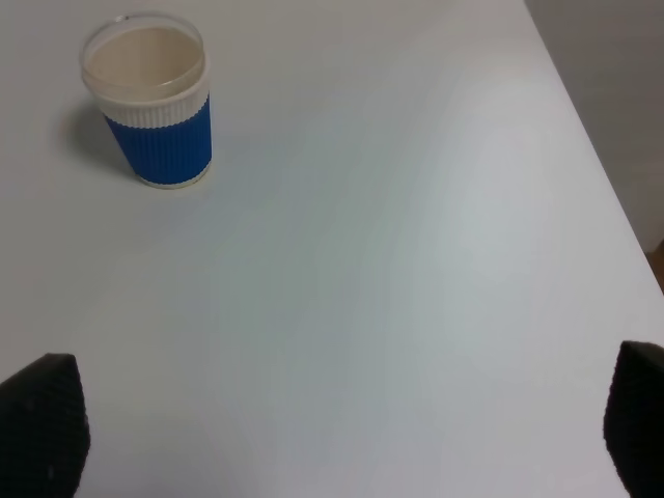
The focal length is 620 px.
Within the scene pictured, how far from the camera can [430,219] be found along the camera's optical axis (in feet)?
1.512

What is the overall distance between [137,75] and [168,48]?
28 mm

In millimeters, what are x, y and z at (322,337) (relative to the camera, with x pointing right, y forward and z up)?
(-5, 400, -54)

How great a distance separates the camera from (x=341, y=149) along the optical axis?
49.8 centimetres

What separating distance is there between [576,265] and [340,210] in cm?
17.1

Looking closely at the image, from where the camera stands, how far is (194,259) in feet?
1.412

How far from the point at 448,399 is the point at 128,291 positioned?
0.711 feet

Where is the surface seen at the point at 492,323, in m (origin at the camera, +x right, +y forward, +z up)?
(0.106, 0.411, -0.046)

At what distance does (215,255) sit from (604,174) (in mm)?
307

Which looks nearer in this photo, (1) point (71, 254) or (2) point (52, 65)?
(1) point (71, 254)

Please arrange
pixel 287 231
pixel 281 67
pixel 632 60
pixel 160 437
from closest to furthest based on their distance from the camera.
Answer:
pixel 160 437 < pixel 287 231 < pixel 281 67 < pixel 632 60

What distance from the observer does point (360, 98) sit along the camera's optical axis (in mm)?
534

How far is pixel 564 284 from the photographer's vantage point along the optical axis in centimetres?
43.1

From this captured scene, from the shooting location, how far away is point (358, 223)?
456mm

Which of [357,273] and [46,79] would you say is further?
[46,79]

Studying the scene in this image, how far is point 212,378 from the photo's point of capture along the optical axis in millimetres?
380

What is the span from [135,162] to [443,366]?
0.254 metres

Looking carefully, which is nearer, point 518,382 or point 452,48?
point 518,382

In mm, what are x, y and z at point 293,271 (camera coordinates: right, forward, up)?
(-25, 428, -13)

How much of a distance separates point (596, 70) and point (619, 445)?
0.835 metres

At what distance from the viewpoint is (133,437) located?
35.7 centimetres

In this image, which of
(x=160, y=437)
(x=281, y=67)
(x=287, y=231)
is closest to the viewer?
(x=160, y=437)

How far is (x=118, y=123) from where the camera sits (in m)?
0.405
